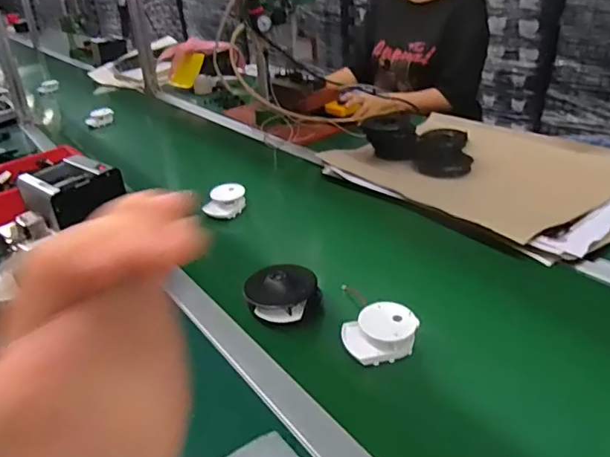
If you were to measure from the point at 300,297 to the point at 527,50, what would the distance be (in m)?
1.93

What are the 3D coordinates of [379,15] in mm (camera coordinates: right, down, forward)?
(225, -662, 1532)

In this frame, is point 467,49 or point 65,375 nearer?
point 65,375

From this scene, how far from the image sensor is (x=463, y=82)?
1360mm

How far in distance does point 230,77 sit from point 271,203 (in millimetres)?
380

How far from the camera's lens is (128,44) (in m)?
2.11

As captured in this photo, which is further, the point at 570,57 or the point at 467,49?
the point at 570,57

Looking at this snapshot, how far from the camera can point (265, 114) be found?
4.191 ft

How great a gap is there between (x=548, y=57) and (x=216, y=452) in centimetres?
211.1

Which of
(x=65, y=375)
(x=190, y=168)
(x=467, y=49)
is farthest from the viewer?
(x=190, y=168)

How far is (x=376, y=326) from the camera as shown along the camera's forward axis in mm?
610

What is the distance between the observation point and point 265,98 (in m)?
1.28

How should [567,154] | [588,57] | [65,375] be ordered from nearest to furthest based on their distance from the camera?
1. [65,375]
2. [567,154]
3. [588,57]

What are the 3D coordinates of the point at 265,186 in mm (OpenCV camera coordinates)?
(-113, -122, 1404)

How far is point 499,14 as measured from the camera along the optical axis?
2.09 m

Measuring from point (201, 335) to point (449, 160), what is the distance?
59.9cm

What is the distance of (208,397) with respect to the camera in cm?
53.3

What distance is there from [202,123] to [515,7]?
1355 mm

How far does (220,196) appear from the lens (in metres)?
0.93

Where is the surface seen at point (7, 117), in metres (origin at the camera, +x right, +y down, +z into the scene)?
(-1.007, -0.376, 1.599)

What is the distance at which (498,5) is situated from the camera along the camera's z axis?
207.7 cm

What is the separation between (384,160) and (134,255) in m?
0.99

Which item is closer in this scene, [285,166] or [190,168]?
[285,166]
